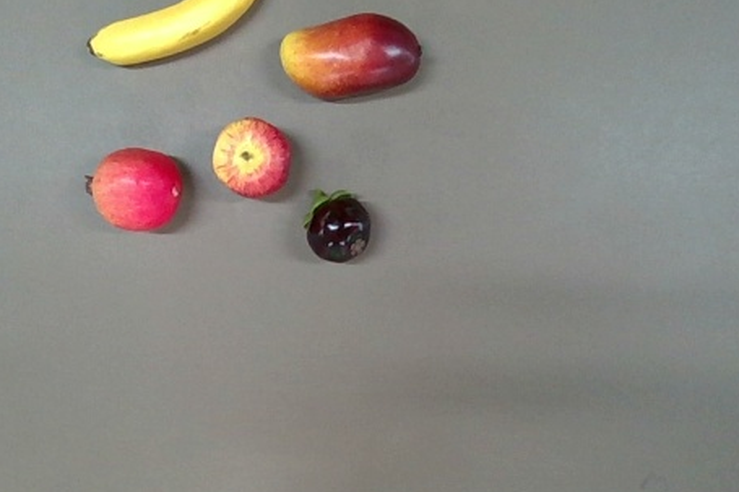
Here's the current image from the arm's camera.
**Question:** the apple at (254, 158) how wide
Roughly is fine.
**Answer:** 0.07 metres

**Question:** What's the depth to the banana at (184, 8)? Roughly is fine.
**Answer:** 0.55 metres

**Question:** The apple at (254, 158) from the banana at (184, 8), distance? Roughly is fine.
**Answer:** 0.15 metres

